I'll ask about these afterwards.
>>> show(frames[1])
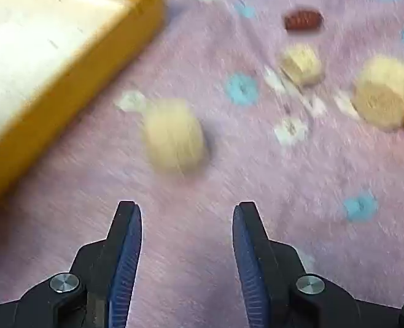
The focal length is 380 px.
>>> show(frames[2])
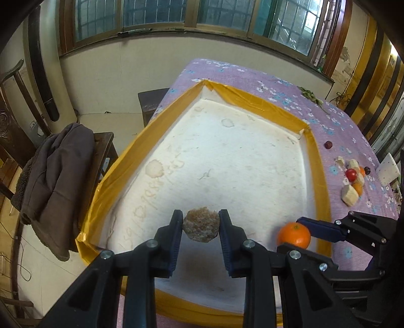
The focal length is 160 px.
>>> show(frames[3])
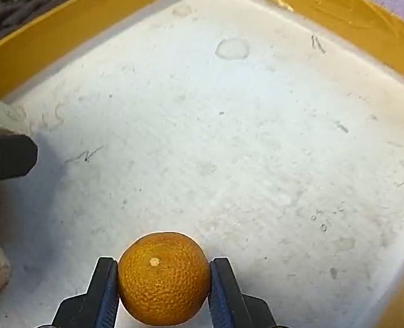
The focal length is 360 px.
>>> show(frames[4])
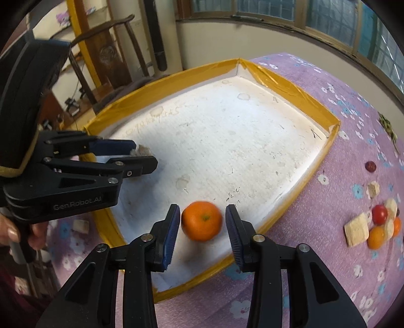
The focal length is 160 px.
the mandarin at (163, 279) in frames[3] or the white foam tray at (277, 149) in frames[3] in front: the mandarin
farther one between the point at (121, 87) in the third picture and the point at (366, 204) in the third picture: the point at (121, 87) in the third picture
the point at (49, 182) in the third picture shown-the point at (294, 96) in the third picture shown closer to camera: the point at (49, 182) in the third picture shown
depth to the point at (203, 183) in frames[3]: 0.17 m
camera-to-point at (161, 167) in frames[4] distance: 0.17 m
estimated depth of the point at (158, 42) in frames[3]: 0.23 m
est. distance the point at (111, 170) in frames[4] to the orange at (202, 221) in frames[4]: 0.08 m
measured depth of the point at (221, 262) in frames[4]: 0.09 m
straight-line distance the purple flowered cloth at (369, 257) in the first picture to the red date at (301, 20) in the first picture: 0.17 m
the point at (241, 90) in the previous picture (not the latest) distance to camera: 0.20 m
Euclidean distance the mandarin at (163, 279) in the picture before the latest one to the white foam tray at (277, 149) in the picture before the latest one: 0.10 m
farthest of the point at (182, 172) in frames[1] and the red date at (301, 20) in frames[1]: the red date at (301, 20) in frames[1]
